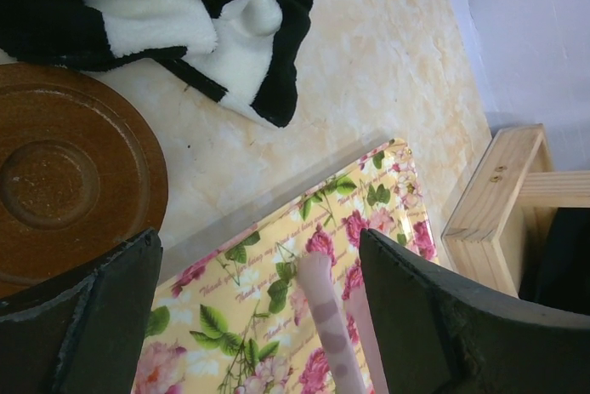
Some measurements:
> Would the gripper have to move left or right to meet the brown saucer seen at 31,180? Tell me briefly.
Left, no doubt.
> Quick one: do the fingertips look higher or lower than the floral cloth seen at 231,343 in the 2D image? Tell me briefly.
In the 2D image, the fingertips appear higher than the floral cloth seen at 231,343.
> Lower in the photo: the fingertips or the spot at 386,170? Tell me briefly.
The fingertips are lower in the photo.
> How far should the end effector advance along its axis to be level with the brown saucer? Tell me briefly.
Close to 2.7 cm.
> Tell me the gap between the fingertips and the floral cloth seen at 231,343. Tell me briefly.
Roughly 11.0 cm.
